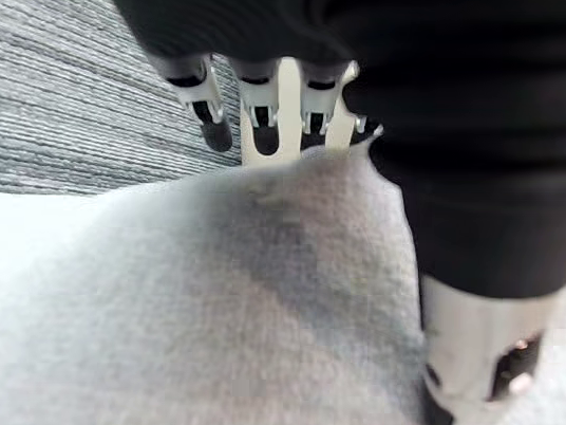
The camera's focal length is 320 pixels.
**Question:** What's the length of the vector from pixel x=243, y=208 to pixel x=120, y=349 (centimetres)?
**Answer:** 4.6 centimetres

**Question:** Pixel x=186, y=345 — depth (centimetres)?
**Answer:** 6.2 centimetres

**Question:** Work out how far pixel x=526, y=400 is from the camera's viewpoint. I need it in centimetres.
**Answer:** 8.7 centimetres

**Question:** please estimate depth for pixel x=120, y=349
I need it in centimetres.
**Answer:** 6.2 centimetres

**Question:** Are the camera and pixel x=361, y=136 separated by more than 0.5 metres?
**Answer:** No

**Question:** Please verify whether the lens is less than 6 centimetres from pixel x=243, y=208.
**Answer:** No

